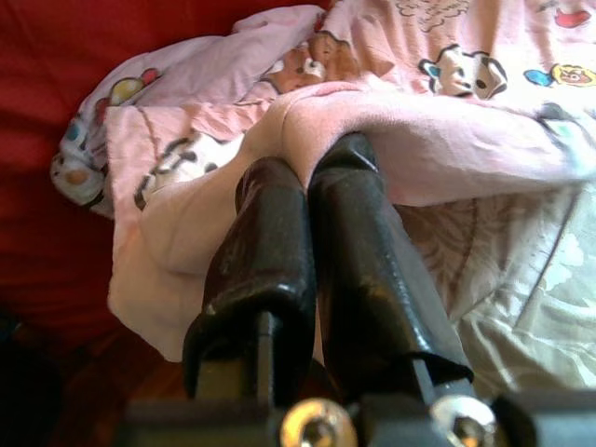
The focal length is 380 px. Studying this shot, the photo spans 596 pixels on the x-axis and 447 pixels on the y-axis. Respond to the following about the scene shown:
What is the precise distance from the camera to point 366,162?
0.252 feet

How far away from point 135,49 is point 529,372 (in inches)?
26.69

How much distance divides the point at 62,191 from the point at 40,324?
381mm

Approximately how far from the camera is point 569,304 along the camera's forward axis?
38.5cm

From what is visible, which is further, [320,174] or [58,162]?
[58,162]

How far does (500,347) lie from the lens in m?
0.367

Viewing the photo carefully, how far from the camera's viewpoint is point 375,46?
636 millimetres

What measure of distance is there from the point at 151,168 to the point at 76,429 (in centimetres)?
68.9

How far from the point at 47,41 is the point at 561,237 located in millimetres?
680

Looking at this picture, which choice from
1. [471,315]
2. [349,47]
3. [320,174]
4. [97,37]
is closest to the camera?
[320,174]

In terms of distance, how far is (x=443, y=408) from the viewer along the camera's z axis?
2.30 inches

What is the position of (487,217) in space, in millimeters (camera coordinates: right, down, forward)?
(231, 1, 453)

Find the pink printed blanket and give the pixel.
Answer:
[437, 112]

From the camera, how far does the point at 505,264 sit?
0.415 metres

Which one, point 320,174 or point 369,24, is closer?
point 320,174

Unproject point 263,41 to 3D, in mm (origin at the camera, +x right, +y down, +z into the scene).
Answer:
(-54, -264, 560)

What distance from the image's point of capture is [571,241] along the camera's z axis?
430mm

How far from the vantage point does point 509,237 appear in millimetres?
435
